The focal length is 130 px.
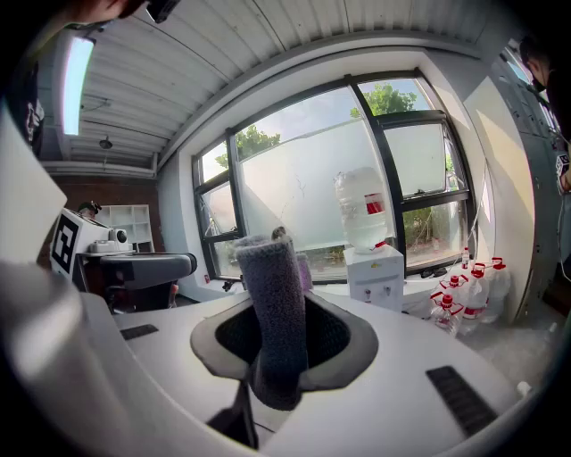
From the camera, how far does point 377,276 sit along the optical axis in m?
0.601

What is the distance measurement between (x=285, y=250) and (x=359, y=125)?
1610 millimetres

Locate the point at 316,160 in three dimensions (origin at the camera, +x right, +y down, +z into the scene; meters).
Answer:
(0.305, -0.673, 1.299)

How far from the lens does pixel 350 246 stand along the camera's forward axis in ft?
4.234

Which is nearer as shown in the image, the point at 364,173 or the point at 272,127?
the point at 364,173

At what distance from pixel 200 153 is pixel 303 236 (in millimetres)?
2203

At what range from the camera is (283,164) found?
145.2 cm

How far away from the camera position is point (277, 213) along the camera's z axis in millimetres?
1554

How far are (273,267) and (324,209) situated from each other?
1.331 m

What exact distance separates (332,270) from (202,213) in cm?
214.4

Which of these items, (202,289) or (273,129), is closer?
(273,129)

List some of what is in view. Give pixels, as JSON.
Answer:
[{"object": "ribbed ceiling", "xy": [267, 54]}, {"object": "lit strip light", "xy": [78, 71]}]

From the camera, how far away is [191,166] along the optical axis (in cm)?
195.4

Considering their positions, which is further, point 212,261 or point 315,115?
point 212,261

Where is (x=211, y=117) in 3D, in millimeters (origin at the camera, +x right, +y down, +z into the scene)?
(-1003, -1437, 1374)

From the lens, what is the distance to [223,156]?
1.771 metres

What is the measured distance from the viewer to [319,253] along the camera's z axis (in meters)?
1.451

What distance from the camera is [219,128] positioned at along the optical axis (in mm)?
1554
